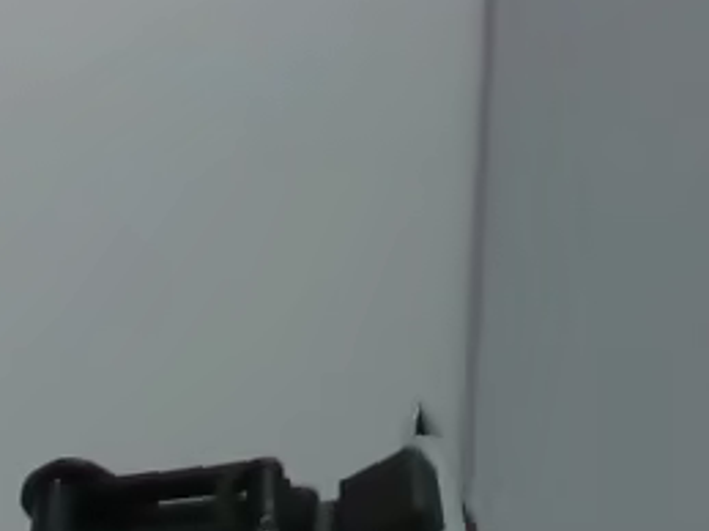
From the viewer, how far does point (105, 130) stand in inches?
33.66

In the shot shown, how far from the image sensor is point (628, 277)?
825 mm

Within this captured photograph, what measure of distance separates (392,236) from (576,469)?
16.9 cm

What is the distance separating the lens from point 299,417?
0.87 meters

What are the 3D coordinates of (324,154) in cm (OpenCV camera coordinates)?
(-1.6, -6.1, 90.5)

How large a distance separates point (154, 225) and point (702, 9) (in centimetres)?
29.2

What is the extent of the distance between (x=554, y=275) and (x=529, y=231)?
0.04 meters

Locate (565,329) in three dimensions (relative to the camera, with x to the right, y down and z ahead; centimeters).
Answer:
(10.8, 3.3, 86.1)

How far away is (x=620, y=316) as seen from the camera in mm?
825

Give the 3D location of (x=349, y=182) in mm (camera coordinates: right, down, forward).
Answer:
(-3, -46, 909)

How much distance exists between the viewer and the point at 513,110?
0.94 m

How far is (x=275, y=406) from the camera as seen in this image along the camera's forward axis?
2.843 ft

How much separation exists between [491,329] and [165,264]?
0.19m

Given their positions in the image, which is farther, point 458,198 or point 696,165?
point 458,198

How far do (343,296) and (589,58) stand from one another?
18.0 cm

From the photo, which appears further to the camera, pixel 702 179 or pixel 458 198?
pixel 458 198

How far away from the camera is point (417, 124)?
0.93 meters

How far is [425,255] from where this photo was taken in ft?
3.03

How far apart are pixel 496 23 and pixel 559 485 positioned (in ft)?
0.93

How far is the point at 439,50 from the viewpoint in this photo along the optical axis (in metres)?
0.95
